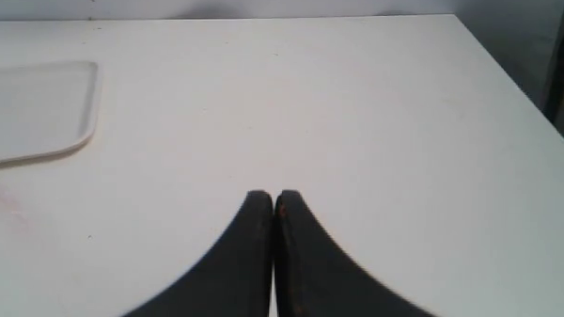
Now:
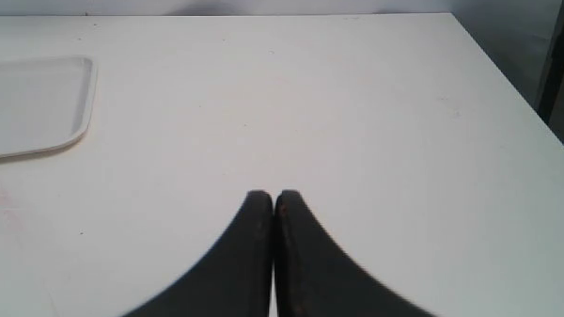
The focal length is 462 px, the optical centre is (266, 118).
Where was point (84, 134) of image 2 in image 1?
[90, 137]
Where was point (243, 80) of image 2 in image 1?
[248, 82]
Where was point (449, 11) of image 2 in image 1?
[452, 13]
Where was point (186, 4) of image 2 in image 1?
[189, 7]
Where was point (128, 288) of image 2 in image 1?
[136, 290]
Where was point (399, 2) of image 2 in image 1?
[401, 3]
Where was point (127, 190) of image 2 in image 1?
[133, 193]
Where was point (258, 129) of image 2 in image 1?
[264, 131]
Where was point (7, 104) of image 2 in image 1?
[13, 109]
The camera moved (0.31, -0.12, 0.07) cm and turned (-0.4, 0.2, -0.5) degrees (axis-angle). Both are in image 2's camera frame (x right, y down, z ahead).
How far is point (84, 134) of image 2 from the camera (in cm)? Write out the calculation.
Match in image 1: (90, 137)
Lens distortion: small
Without the rotation = (90, 137) rotated by (0.4, -0.2, 0.5) degrees = (88, 132)
Disparity in x = 88 - 84 = 4 px, too small to triangulate
Depth ~ 45.6 cm
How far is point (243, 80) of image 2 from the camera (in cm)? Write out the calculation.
Match in image 1: (248, 82)
Lens distortion: small
Without the rotation = (248, 82) rotated by (0.4, -0.2, 0.5) degrees = (247, 79)
Disparity in x = 247 - 243 = 4 px, too small to triangulate
Depth ~ 54.5 cm
